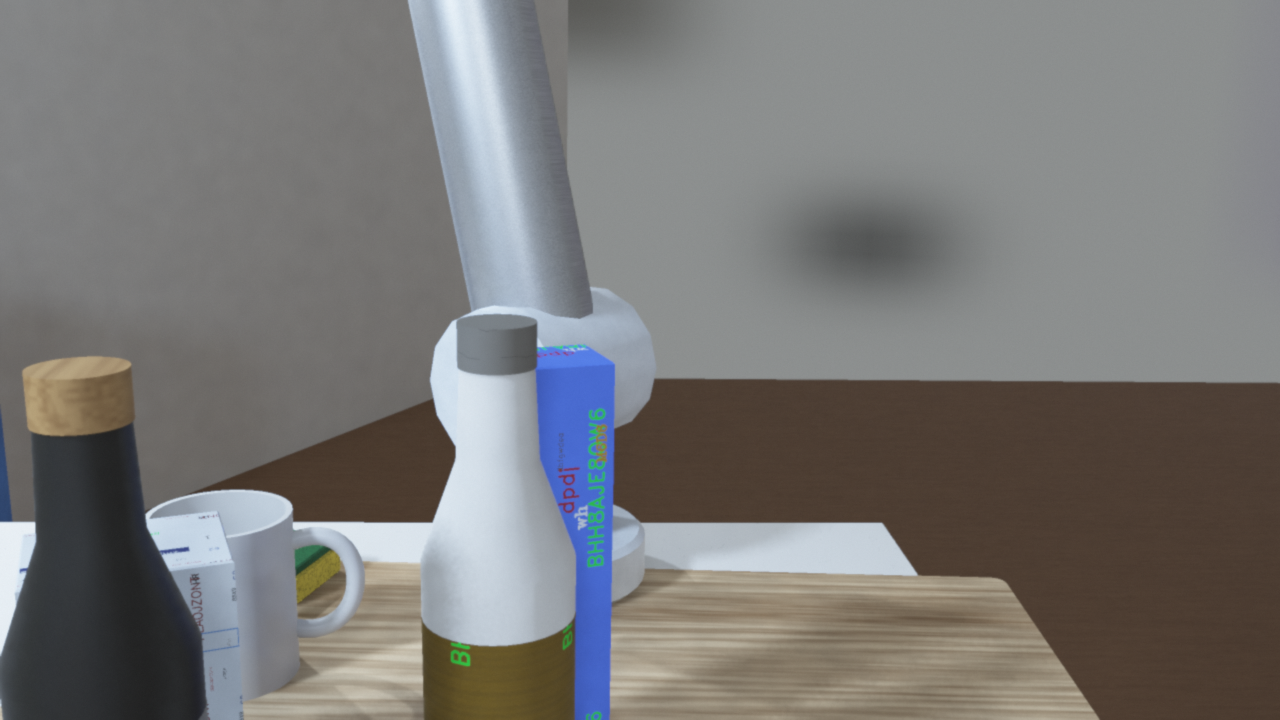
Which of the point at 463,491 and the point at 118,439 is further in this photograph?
the point at 463,491

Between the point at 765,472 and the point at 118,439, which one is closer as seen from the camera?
the point at 118,439

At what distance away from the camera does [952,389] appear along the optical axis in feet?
16.944

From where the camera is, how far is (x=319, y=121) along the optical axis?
4.047 metres

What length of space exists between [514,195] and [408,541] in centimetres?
27.8

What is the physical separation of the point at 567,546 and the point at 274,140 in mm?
3675

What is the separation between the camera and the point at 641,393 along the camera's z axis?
2.528ft

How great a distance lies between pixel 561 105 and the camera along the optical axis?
18.162ft

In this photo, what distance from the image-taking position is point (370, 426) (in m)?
4.447

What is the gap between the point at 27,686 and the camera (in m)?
0.357

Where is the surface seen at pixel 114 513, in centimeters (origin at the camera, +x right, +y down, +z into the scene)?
(-15.9, 4.7, 36.4)

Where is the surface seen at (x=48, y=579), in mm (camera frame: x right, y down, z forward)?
(-178, 66, 360)

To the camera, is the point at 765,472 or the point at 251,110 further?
the point at 765,472

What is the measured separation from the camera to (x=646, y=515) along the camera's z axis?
359.1cm

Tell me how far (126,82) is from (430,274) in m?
1.601

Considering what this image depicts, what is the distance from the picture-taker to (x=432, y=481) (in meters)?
3.855

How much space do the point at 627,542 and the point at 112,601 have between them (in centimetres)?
42.3
